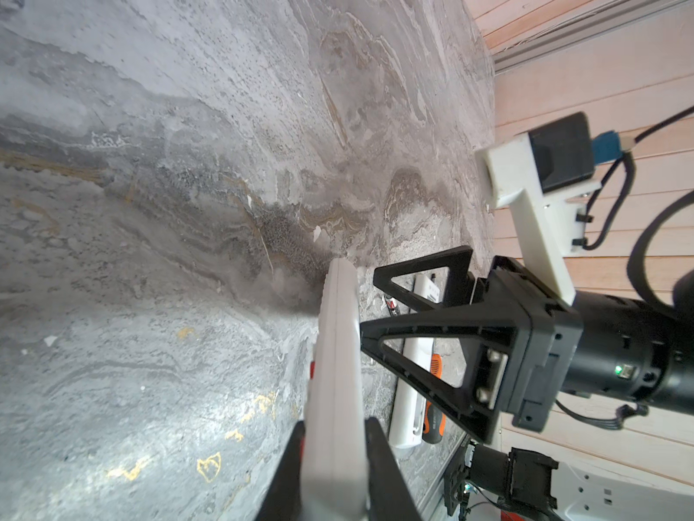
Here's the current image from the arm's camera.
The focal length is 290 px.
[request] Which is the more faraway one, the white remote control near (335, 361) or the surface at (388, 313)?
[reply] The surface at (388, 313)
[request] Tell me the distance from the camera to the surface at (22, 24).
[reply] 10.5 centimeters
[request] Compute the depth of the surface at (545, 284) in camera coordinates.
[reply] 17.2 centimeters
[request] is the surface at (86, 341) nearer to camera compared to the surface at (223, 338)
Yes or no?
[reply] Yes
